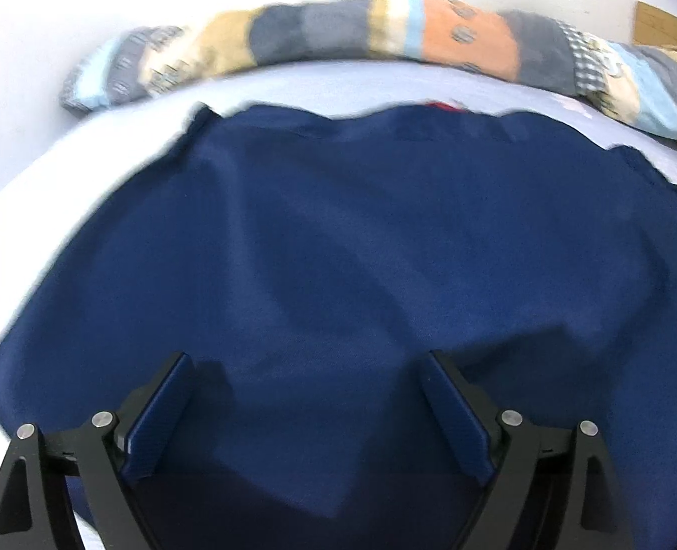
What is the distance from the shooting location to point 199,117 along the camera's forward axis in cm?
23.3

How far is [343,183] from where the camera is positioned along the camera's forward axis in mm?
166

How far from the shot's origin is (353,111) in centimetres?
29.8

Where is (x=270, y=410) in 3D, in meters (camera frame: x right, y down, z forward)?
(-0.024, 0.049, 0.104)

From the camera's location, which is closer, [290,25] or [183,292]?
[183,292]

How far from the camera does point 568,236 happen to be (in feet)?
0.447

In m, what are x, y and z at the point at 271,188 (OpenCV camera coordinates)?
(-0.037, -0.048, 0.166)

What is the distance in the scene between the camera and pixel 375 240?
5.66 inches

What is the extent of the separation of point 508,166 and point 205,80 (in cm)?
59.4

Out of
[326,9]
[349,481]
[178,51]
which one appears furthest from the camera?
[178,51]

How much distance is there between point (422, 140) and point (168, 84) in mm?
589

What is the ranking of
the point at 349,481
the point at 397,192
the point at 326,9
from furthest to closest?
1. the point at 326,9
2. the point at 397,192
3. the point at 349,481

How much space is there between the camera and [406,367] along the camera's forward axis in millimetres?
113

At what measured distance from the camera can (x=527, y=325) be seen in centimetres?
11.7

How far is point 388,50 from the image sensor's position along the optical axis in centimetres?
41.4

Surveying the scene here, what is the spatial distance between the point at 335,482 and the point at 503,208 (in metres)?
0.153

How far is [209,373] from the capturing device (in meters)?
0.112

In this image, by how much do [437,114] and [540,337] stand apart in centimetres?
17.9

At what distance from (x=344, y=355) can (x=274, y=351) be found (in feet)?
0.089

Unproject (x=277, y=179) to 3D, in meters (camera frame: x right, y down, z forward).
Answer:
(-0.034, -0.055, 0.170)

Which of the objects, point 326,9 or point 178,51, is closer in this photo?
point 326,9

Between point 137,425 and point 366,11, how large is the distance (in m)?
0.575

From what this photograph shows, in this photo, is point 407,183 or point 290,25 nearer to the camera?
point 407,183
